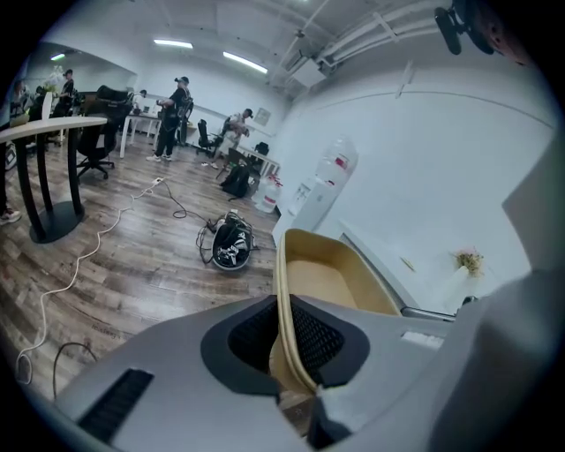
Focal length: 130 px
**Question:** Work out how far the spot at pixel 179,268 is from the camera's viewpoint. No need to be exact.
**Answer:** The spot at pixel 179,268 sits about 752mm away.

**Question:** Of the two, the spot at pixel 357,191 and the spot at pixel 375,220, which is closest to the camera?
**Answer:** Going with the spot at pixel 375,220.

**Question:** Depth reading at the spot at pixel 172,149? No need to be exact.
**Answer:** 2048mm from the camera.

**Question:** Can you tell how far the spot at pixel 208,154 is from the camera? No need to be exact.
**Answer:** 3767mm from the camera.

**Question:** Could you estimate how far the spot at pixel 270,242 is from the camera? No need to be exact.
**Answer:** 1538mm from the camera.

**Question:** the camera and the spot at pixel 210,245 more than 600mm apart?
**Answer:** yes

